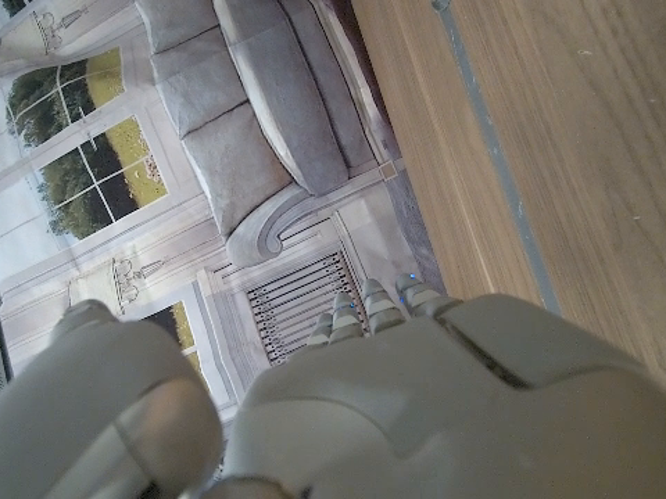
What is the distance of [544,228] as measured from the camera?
0.854 feet

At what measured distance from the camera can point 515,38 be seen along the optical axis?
23.0cm

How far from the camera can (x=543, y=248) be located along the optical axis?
0.27 meters

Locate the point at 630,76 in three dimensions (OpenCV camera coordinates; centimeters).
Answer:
(13.8, -7.4, 16.8)

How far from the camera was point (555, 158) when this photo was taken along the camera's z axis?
0.751 ft

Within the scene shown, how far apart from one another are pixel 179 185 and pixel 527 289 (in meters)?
0.56

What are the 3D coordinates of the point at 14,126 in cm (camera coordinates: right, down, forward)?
(-66.7, -23.8, 56.8)

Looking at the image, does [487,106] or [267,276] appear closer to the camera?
[487,106]

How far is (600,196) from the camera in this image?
205 millimetres

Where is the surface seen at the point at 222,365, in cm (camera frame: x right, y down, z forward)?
(-19.9, 19.1, 52.6)

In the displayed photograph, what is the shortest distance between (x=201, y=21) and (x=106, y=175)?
1.142 ft

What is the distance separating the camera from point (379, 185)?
55.9cm

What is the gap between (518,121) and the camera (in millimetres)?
252

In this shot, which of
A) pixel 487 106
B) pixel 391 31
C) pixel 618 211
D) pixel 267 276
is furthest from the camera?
pixel 267 276

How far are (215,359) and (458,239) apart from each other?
1.417ft

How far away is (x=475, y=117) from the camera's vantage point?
306mm

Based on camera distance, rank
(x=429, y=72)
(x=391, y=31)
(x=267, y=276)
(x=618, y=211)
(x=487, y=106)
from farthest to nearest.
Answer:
1. (x=267, y=276)
2. (x=391, y=31)
3. (x=429, y=72)
4. (x=487, y=106)
5. (x=618, y=211)

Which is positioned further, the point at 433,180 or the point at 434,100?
the point at 433,180

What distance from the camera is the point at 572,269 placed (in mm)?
246

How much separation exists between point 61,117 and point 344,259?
61.8 centimetres

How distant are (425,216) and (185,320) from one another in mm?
459

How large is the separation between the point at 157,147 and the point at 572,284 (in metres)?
0.63
